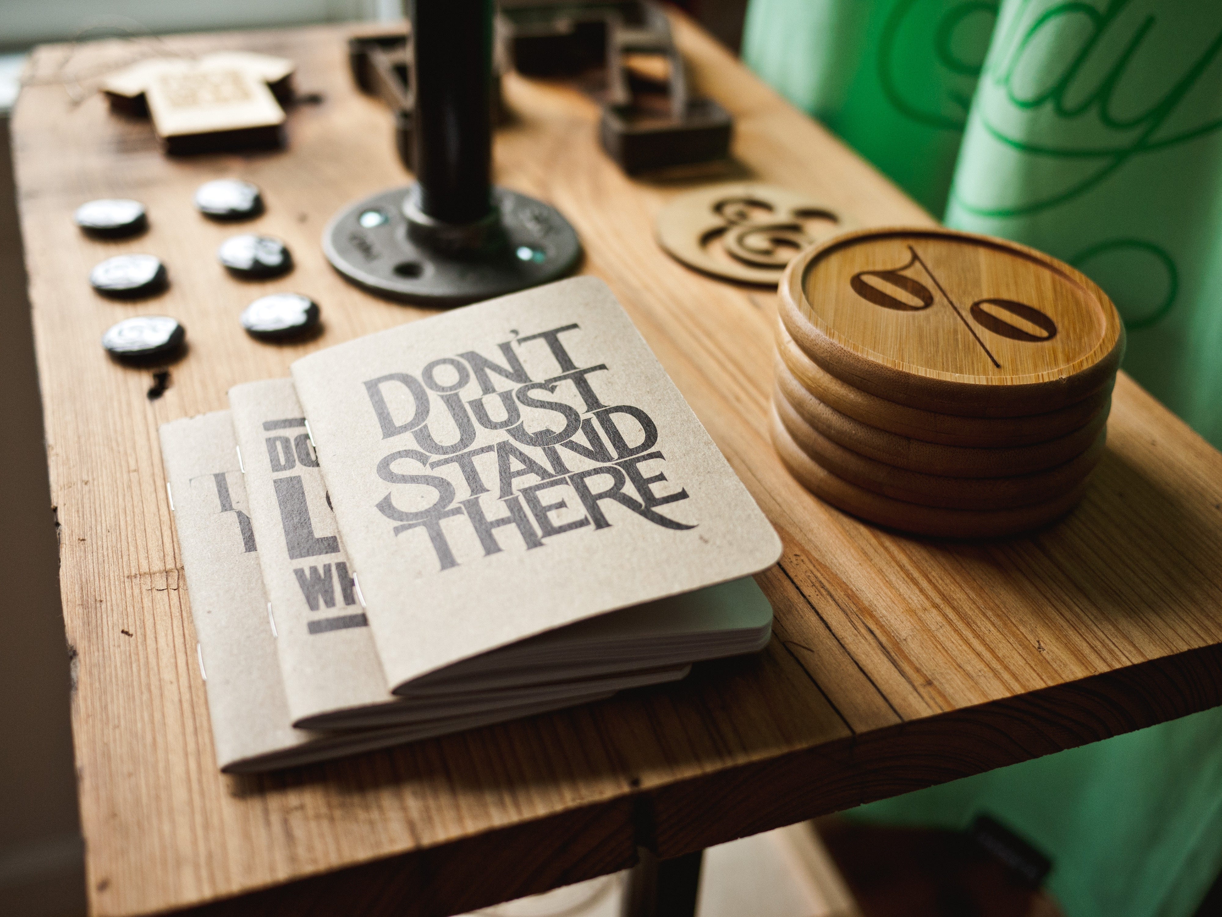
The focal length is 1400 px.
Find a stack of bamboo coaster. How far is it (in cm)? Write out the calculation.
Location: (944, 381)
Edges: (777, 346), (1107, 412)
Size in the image = sqrt((1107 - 777)**2 + (412 - 346)**2) = 337 px
Real size ~ 8.9 cm
Depth = focal length * real size / size in the image = 1400 * 8.9 / 337 = 37.0 cm
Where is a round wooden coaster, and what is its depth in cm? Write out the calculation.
Location: (951, 322)
Edges: (780, 290), (1122, 351)
Size in the image = sqrt((1122 - 780)**2 + (351 - 290)**2) = 347 px
Real size ~ 9.4 cm
Depth = focal length * real size / size in the image = 1400 * 9.4 / 347 = 37.9 cm
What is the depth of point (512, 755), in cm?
32.2
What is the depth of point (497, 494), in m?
0.345
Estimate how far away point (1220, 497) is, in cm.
39.7
